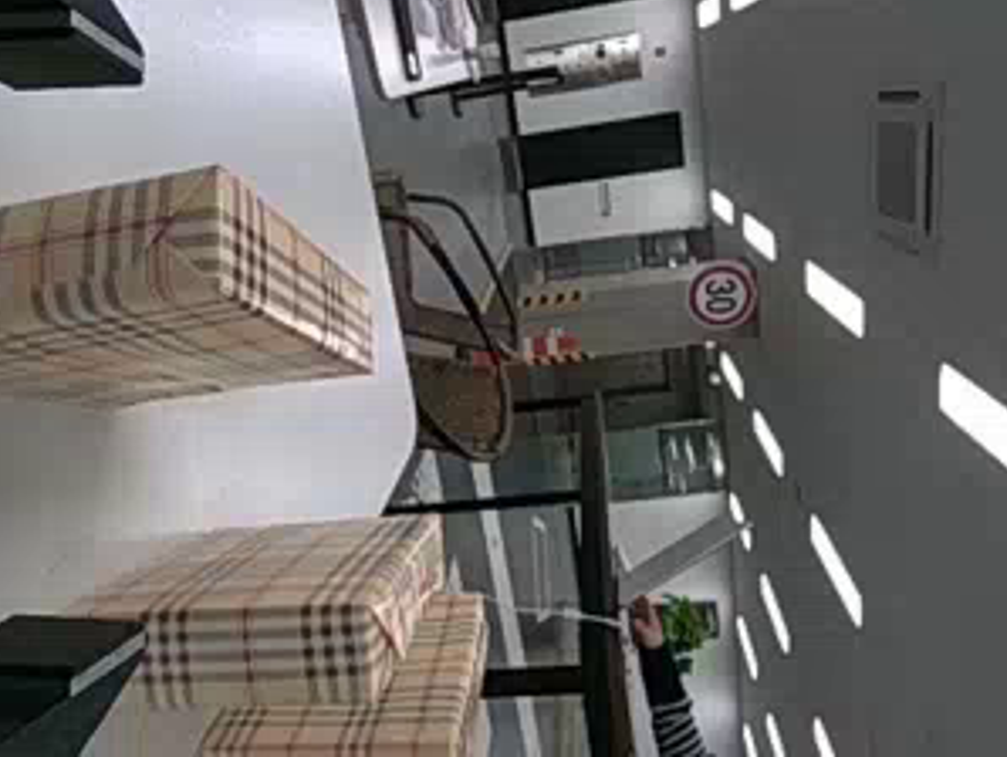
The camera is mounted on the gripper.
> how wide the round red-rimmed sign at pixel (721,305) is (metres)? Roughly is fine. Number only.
0.42
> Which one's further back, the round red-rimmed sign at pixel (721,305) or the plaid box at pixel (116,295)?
round red-rimmed sign
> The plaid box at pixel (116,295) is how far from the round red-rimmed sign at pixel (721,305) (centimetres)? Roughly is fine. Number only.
495
